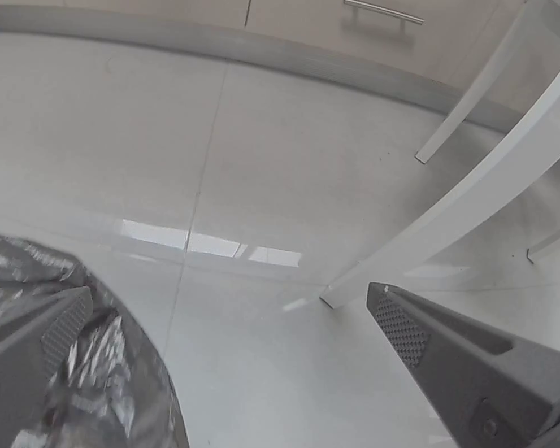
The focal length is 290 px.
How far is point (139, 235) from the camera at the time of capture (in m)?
0.364

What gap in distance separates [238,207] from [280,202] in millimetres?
65

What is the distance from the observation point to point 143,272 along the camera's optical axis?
348mm

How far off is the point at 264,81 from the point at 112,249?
1.463 ft

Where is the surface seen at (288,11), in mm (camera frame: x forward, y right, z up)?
(423, 27, 362)

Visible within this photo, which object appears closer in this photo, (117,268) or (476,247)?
(117,268)

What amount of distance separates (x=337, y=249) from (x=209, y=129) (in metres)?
0.283

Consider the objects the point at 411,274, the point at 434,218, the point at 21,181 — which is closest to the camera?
the point at 434,218

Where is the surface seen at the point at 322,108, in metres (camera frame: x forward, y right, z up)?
(0.576, 0.095, 0.234)

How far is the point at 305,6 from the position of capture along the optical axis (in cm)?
41.4

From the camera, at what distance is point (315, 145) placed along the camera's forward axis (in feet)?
1.717

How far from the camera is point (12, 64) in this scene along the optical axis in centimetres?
39.7

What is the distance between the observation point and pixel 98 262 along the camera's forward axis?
0.334 meters

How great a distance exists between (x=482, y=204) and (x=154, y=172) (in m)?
0.400

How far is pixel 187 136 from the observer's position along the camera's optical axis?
453 millimetres

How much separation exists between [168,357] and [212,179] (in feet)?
0.825

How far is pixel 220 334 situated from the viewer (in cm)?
34.8

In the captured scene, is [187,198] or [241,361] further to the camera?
[187,198]

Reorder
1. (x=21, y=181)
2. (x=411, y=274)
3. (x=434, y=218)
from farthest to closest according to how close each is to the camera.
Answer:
(x=411, y=274)
(x=21, y=181)
(x=434, y=218)

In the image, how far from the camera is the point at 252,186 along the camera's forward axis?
447mm

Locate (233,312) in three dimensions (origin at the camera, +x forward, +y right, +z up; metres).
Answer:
(0.363, -0.054, -0.109)

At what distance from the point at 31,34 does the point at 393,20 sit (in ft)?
2.713

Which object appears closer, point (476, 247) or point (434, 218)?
point (434, 218)
